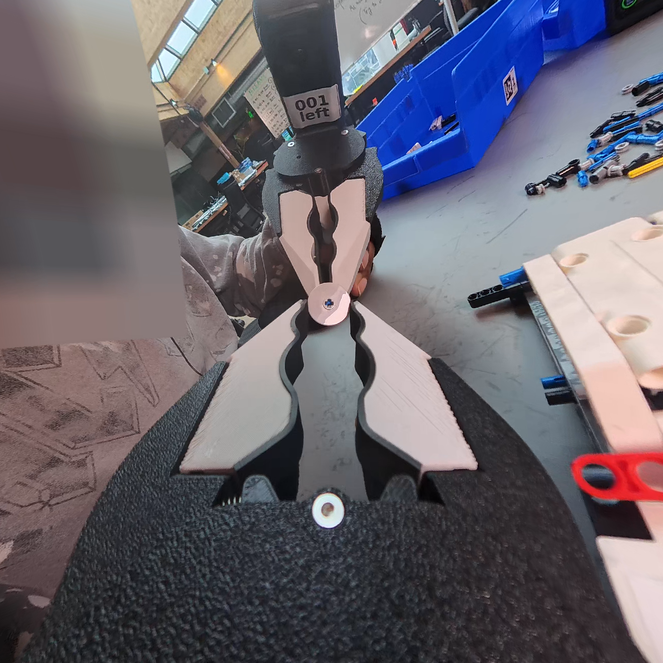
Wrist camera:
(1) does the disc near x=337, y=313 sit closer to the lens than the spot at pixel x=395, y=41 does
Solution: Yes
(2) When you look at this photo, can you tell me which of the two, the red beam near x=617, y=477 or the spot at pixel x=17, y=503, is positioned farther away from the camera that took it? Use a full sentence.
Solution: Comparing how far the red beam near x=617, y=477 and the spot at pixel x=17, y=503 are from the camera, the farther is the spot at pixel x=17, y=503.
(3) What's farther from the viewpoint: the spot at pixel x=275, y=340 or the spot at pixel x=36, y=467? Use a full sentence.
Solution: Of the pair the spot at pixel x=275, y=340 and the spot at pixel x=36, y=467, the one farther out is the spot at pixel x=36, y=467.
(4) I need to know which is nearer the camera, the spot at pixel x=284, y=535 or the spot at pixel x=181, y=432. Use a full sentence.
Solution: Comparing the spot at pixel x=284, y=535 with the spot at pixel x=181, y=432, the nearer to the camera is the spot at pixel x=284, y=535.
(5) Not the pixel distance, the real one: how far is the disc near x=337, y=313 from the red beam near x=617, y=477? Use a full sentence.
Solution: distance from the disc near x=337, y=313 to the red beam near x=617, y=477 is roughly 11.8 centimeters
